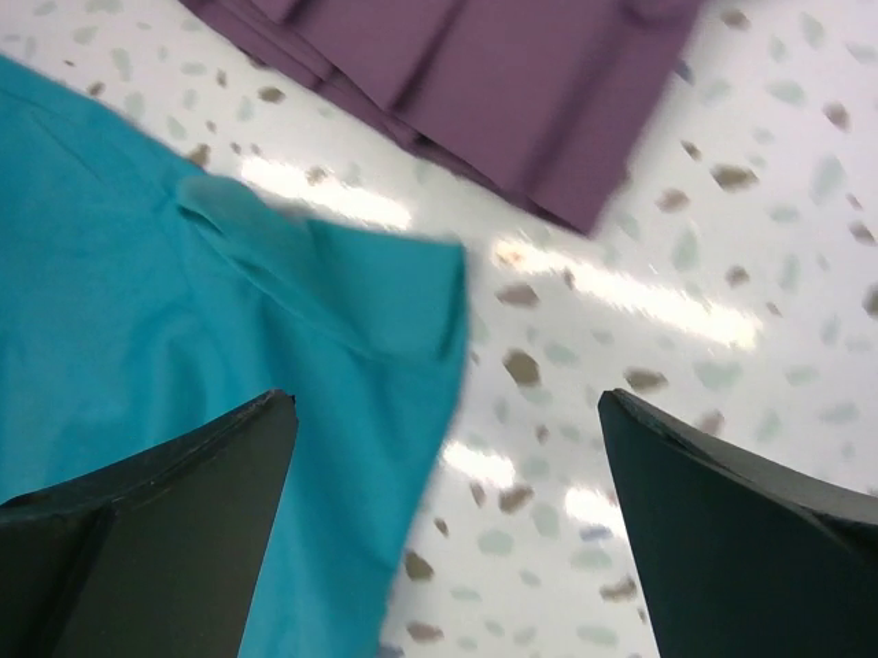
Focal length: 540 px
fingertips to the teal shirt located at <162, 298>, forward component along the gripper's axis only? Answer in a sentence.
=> Only counting the approach direction, the teal shirt located at <162, 298> is forward of the fingertip plane by 0.129 m.
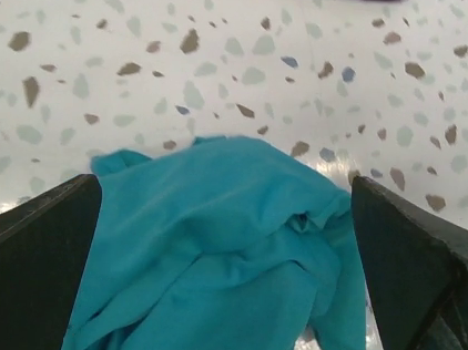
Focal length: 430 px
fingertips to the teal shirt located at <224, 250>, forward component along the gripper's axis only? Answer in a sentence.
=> Only counting the approach direction, the teal shirt located at <224, 250> is forward of the fingertip plane by 0.027 m.
